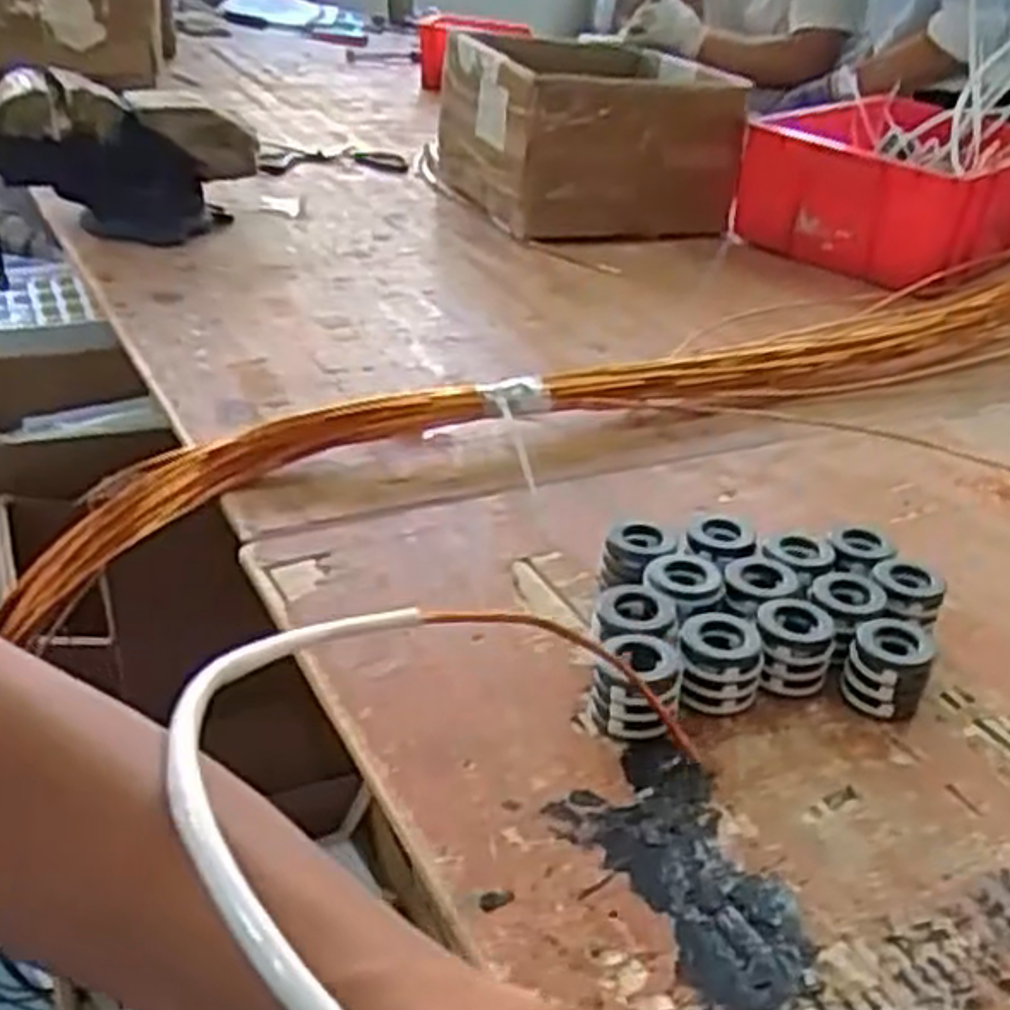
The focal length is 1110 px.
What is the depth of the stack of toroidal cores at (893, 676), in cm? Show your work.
Opposite edges: (887, 617), (887, 723)
Physical span ≈ 6.3 cm
Span in pixels = 723 - 617 = 106 px
Depth = focal length × physical span / span in pixels = 1110 × 6.3 / 106 = 66.0 cm
